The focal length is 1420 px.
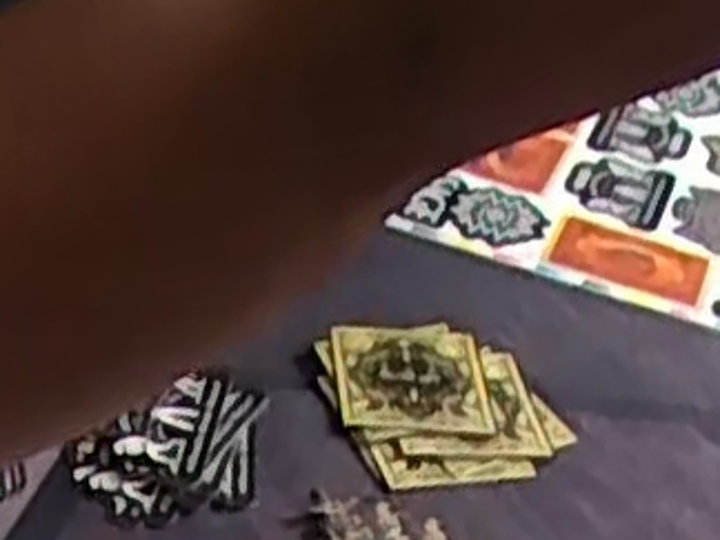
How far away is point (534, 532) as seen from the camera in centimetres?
58.0

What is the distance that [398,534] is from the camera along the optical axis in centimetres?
55.9

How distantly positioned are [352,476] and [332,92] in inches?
12.85

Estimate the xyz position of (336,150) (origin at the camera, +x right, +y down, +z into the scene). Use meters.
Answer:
(-0.005, -0.024, 0.292)

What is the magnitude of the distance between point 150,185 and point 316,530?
29.8 centimetres

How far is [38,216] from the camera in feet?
0.86

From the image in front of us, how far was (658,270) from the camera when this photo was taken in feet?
2.48

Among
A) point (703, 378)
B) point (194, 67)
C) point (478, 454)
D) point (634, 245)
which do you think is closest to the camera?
point (194, 67)

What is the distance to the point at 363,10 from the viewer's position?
28.3 cm

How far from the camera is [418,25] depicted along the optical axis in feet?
0.95

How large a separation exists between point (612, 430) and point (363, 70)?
38.7 centimetres

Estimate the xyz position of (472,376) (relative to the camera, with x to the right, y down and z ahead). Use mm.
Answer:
(50, 48, 647)

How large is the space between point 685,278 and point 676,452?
142mm

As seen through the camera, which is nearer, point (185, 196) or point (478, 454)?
point (185, 196)

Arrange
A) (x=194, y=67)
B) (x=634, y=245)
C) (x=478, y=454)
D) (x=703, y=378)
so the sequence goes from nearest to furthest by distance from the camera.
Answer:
1. (x=194, y=67)
2. (x=478, y=454)
3. (x=703, y=378)
4. (x=634, y=245)

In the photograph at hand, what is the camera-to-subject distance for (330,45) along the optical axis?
0.921 ft

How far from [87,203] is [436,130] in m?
0.07

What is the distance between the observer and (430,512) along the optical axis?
57.7cm

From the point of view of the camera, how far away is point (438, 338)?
2.180 ft

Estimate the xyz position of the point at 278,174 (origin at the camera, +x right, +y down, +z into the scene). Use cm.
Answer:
(-1.7, -1.9, 28.8)

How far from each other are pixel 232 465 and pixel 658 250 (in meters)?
0.30

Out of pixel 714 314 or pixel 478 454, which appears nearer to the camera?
pixel 478 454

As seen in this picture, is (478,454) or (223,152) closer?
(223,152)
